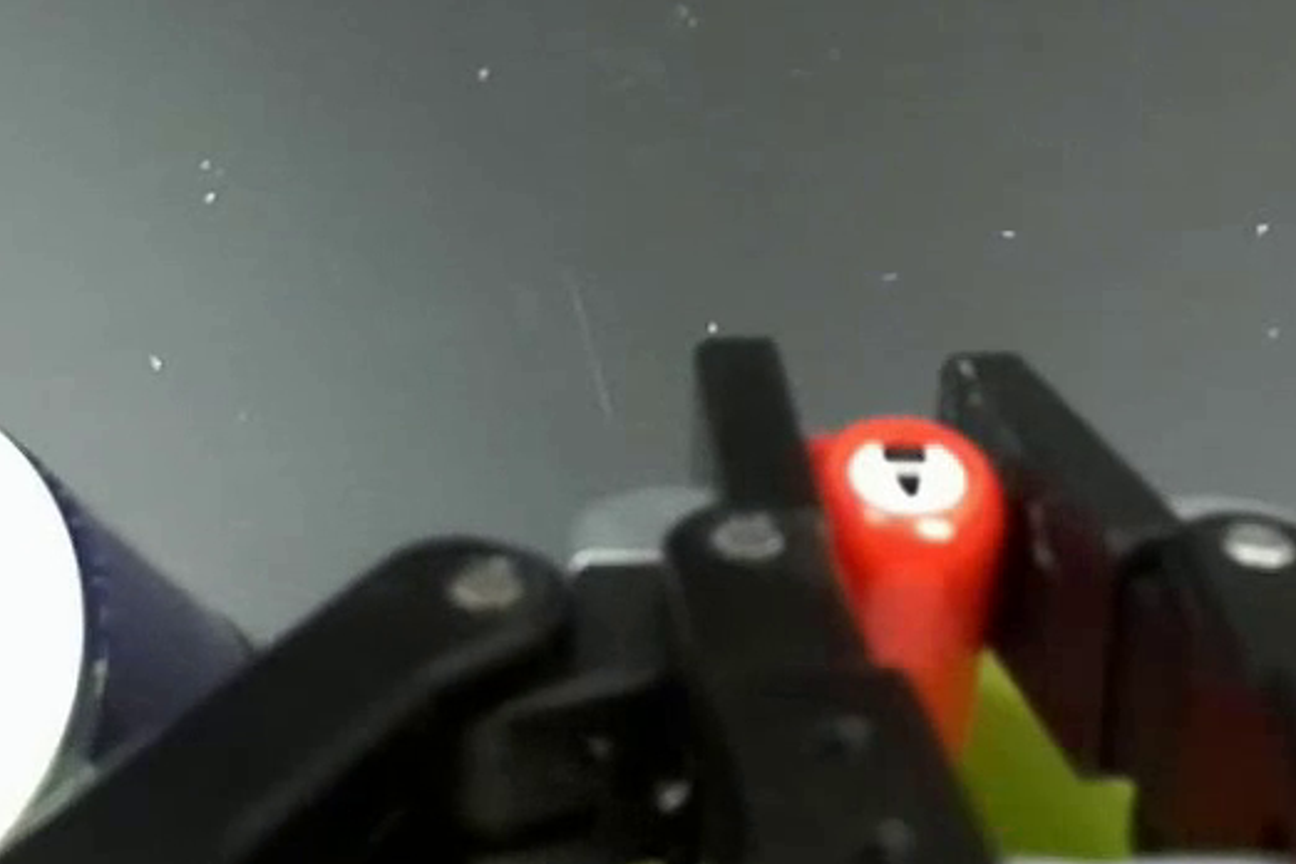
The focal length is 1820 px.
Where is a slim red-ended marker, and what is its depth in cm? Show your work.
Pixel: (914, 507)
Opposite edges: (894, 418), (965, 736)
Apparent size = √((965 - 894)² + (736 - 418)²) = 326 px
True size ≈ 2.8 cm
Distance = focal length × true size / apparent size = 1820 × 2.8 / 326 = 15.6 cm
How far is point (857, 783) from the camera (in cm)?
9.4
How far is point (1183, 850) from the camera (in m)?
0.114
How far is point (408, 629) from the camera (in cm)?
11.6
